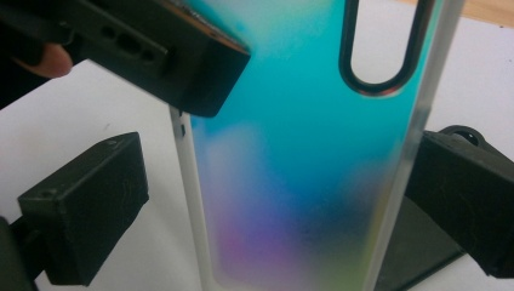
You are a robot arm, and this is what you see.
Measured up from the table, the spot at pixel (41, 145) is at 0.000 m.
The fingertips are 0.103 m off the table.
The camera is 0.199 m above the table.
